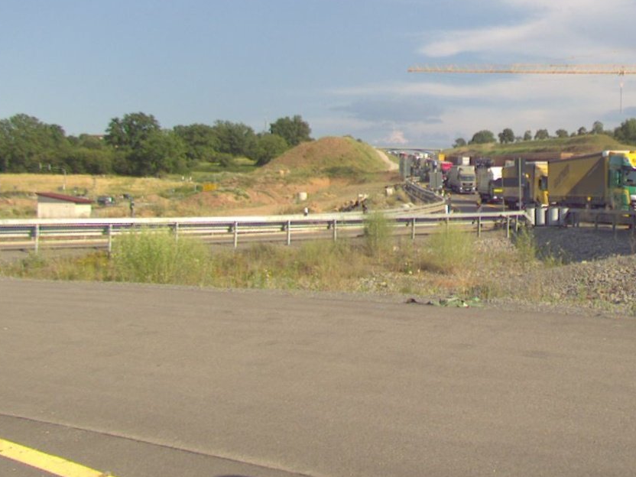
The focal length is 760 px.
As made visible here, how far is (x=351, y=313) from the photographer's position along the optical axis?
9341 mm

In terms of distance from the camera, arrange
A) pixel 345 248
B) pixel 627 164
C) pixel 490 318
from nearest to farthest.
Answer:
pixel 490 318
pixel 345 248
pixel 627 164

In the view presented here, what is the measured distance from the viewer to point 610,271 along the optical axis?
61.4 ft

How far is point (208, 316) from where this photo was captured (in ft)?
32.1

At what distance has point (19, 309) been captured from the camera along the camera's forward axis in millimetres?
10852

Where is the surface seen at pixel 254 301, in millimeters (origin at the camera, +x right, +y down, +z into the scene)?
(-831, 841, 10906)

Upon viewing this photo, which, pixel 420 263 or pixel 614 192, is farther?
pixel 614 192

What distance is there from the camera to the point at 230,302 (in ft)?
35.4

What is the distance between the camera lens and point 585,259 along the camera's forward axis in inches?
917

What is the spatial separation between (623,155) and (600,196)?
13.3ft

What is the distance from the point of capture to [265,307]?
400 inches

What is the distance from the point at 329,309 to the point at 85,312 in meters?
3.18

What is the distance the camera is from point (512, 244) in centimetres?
3179

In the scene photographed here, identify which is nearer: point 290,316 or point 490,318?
point 490,318

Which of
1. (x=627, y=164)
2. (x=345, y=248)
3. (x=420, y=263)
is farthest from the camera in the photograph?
(x=627, y=164)

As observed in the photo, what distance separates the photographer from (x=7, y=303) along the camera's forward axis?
456 inches

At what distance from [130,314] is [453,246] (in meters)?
14.2

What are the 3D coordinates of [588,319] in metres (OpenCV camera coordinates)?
(2.99, 0.89, 8.13)

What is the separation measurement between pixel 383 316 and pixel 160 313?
115 inches

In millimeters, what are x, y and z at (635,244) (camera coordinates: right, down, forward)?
(10130, 210, 23141)

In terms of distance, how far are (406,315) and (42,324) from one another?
4.21 m

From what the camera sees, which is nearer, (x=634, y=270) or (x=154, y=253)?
(x=154, y=253)

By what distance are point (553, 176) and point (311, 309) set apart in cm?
4557
